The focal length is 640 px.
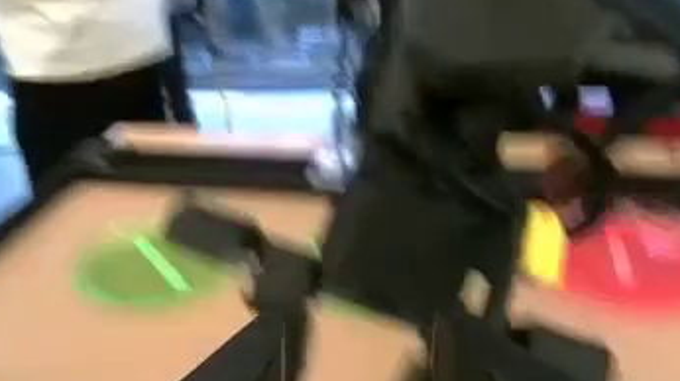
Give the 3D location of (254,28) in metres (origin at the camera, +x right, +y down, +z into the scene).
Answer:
(-0.466, -0.870, 3.455)

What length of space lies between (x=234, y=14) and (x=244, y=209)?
300.6 centimetres

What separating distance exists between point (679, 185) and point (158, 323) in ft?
1.60

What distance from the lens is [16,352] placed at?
462 millimetres

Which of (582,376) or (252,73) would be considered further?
(252,73)

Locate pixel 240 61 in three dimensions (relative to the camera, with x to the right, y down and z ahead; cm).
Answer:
(-55.1, -70.4, 351.2)

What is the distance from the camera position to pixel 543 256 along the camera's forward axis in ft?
0.70

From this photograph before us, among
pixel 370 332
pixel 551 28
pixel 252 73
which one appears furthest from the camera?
pixel 252 73

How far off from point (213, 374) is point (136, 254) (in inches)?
20.91

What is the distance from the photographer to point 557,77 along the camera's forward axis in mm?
204

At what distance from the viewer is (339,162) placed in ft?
2.31

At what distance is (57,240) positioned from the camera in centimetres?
60.5

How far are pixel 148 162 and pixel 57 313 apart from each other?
10.68 inches

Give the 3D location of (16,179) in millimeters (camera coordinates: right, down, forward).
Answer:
(-1478, -50, 2809)

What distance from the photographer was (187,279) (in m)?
0.54

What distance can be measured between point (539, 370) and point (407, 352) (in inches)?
14.92

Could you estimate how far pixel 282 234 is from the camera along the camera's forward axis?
0.60 meters

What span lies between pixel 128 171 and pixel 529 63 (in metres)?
0.60

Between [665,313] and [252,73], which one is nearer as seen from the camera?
[665,313]

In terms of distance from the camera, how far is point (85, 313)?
50.1 centimetres

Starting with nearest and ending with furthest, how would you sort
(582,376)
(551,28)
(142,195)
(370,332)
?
(551,28), (582,376), (370,332), (142,195)

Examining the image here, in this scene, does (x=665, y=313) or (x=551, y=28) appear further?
(x=665, y=313)

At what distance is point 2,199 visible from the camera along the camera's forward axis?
263.7cm
